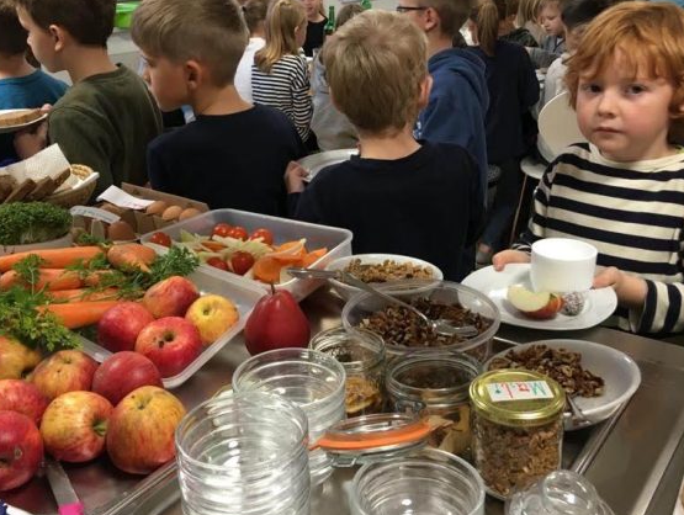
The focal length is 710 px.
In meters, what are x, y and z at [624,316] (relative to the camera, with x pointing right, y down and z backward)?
(0.57, 0.12, -1.44)

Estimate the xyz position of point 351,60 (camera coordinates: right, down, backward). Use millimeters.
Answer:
(22, -449, -1620)

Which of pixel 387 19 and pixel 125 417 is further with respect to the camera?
pixel 387 19

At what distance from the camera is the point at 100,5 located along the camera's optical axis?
2126 mm

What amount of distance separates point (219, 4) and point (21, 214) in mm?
861

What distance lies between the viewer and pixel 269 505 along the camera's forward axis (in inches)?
26.8

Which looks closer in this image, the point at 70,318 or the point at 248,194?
the point at 70,318

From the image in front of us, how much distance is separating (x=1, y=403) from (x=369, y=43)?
1099 mm

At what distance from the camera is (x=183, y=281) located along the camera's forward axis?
3.78 feet

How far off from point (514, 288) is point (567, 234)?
0.47m

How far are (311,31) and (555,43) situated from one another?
2.16 metres

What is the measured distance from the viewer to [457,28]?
9.14 feet

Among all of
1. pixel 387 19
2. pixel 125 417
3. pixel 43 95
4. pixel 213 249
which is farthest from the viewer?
pixel 43 95

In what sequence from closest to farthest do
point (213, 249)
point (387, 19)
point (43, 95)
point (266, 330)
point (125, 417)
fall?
point (125, 417) → point (266, 330) → point (213, 249) → point (387, 19) → point (43, 95)

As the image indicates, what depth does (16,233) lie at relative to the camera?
135cm

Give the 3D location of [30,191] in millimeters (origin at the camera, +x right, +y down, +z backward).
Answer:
(-682, -144, -1560)

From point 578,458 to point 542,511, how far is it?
16cm

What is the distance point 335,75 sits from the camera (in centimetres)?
165

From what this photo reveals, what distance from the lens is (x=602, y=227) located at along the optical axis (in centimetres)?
153

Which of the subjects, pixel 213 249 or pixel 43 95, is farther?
pixel 43 95

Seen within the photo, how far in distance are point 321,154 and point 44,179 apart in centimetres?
87

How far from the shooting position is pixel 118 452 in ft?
2.77

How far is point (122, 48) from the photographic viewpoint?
5.89 m
